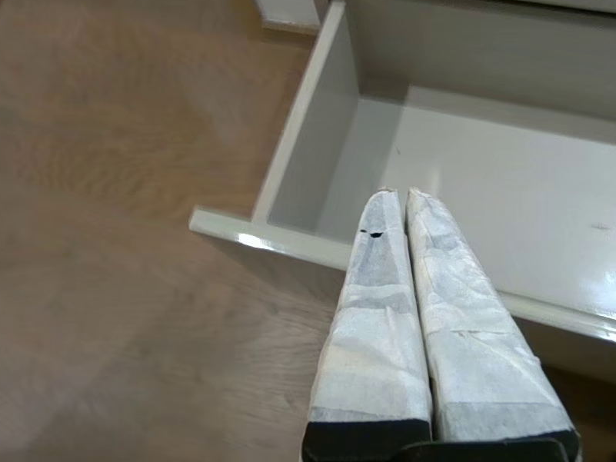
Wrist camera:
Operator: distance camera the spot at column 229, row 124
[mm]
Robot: 1182 mm
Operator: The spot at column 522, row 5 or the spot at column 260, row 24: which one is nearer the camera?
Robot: the spot at column 522, row 5
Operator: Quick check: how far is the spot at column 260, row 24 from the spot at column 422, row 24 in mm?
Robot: 825 mm
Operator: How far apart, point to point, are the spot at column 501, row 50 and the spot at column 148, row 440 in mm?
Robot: 918 mm
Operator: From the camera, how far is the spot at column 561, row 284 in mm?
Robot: 533 mm
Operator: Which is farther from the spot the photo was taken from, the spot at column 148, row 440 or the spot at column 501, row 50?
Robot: the spot at column 148, row 440
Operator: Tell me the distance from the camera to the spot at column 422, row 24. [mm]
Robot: 521 mm
